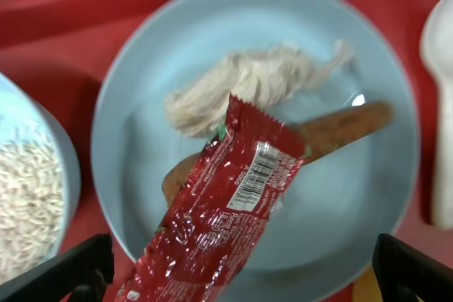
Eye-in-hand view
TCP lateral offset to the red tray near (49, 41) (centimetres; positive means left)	10.2
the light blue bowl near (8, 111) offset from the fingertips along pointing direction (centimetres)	5.7
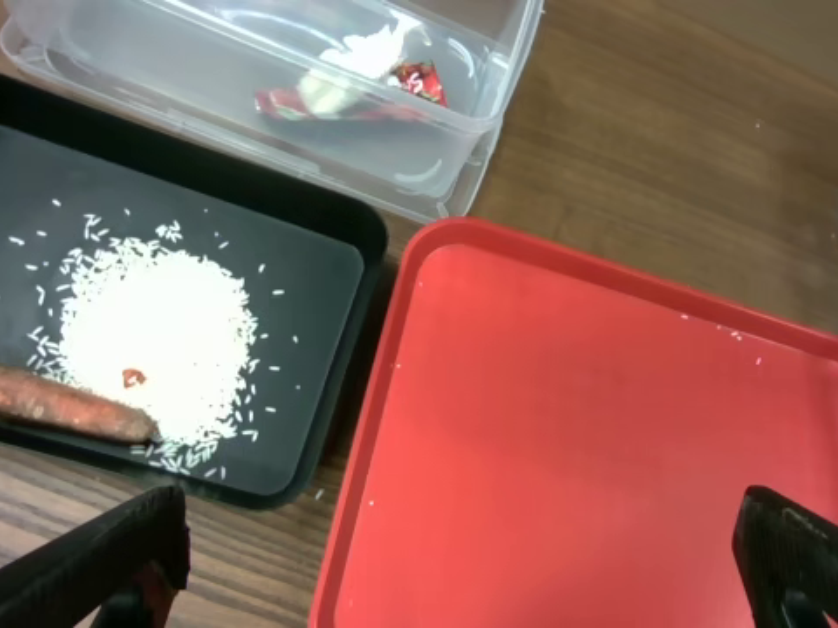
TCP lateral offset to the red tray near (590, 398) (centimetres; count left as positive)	-8.6
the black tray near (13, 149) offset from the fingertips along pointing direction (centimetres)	27.6
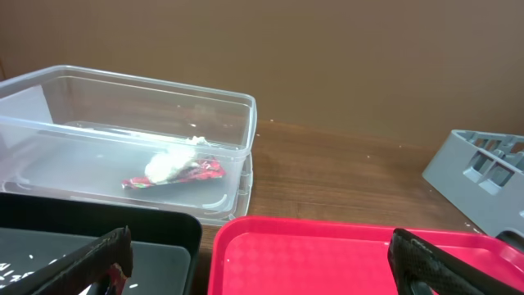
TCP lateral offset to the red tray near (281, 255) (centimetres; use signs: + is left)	-2.2
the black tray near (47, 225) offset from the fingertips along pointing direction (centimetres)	13.6
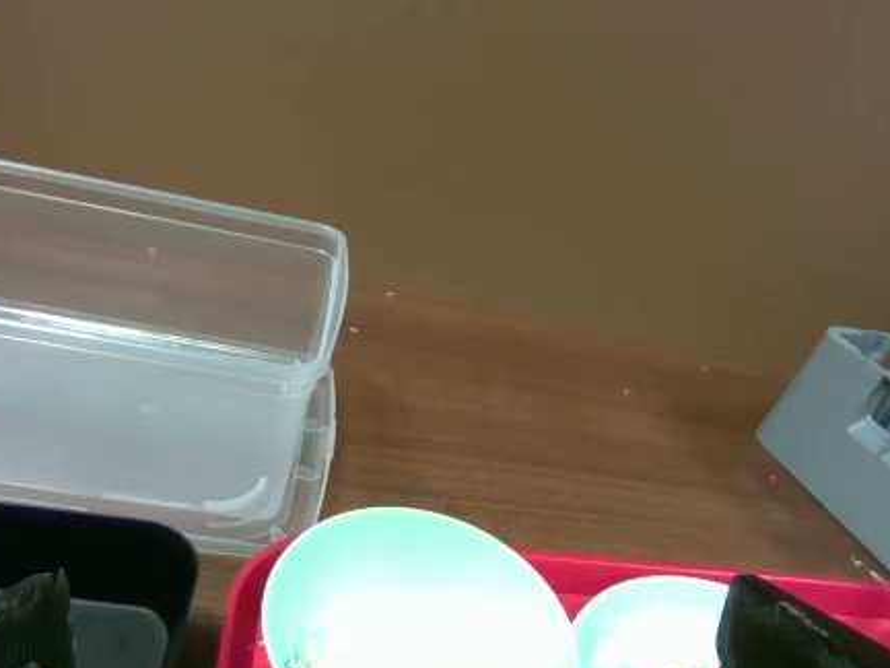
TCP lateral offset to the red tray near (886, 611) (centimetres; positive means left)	-27.7
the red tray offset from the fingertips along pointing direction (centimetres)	20.8
